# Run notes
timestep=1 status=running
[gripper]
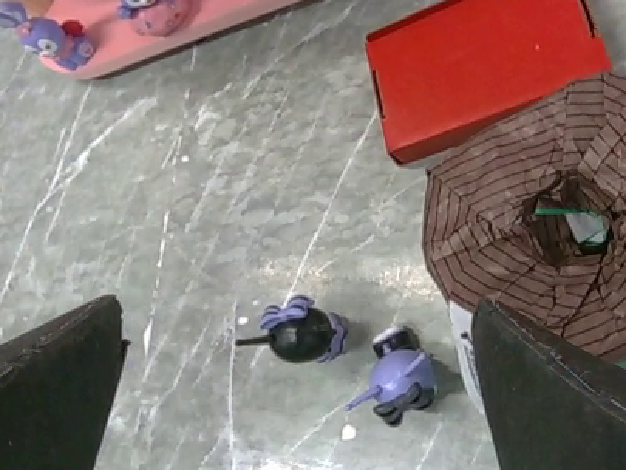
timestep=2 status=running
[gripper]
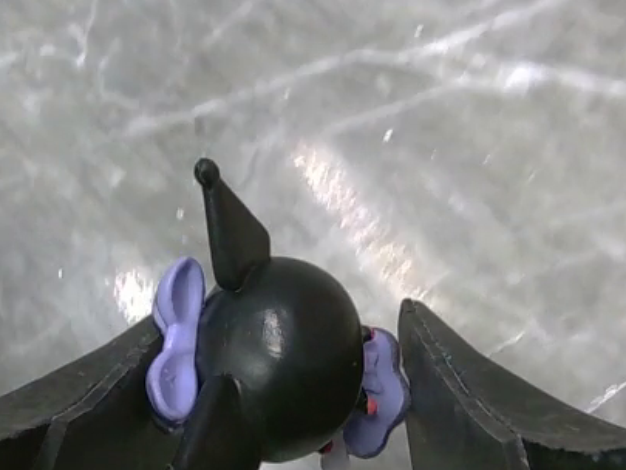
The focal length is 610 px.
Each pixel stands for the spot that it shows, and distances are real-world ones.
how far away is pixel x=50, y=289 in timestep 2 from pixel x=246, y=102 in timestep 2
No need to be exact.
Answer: ~11 cm
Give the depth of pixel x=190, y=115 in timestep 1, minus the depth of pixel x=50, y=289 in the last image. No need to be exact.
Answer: 24 cm
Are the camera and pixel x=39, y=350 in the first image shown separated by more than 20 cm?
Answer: no
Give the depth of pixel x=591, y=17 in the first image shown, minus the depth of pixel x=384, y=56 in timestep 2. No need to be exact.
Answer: 6 cm
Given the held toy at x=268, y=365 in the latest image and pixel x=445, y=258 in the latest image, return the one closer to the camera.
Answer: the held toy at x=268, y=365 in the latest image
